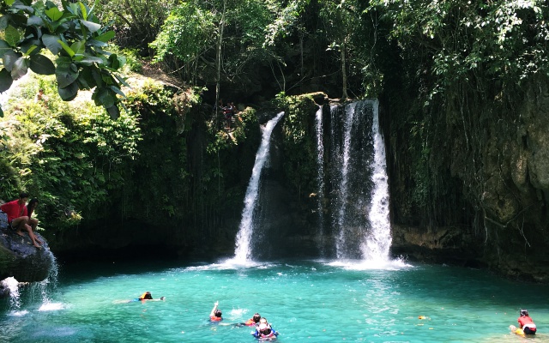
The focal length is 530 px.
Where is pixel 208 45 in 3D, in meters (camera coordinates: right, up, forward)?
(-2.88, 5.55, 23.14)

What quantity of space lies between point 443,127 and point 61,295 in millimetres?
12258

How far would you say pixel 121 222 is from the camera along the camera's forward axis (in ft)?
66.2

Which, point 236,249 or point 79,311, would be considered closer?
point 79,311

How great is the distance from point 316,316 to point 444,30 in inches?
331

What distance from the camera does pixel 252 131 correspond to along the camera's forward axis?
21641 millimetres

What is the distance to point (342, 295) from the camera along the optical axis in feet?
44.8

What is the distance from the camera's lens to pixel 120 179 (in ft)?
58.7

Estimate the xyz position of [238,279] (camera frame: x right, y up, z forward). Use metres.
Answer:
(-1.10, -3.35, 16.28)

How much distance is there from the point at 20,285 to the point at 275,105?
39.6 feet

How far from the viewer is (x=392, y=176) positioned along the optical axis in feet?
65.0

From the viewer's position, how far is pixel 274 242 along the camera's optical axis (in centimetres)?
2144

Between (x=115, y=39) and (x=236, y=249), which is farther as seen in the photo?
(x=115, y=39)

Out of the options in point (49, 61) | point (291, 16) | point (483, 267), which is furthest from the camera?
point (291, 16)

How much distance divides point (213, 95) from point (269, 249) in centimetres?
757

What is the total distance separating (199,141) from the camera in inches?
829

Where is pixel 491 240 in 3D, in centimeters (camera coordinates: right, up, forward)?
(678, -215, 1645)

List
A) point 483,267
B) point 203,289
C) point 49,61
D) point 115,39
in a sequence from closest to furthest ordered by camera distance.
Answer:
point 49,61 → point 203,289 → point 483,267 → point 115,39

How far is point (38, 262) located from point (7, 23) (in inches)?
295

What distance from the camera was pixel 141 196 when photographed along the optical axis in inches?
754

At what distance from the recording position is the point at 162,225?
806 inches

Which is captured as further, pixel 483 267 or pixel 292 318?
pixel 483 267

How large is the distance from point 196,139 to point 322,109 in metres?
5.27
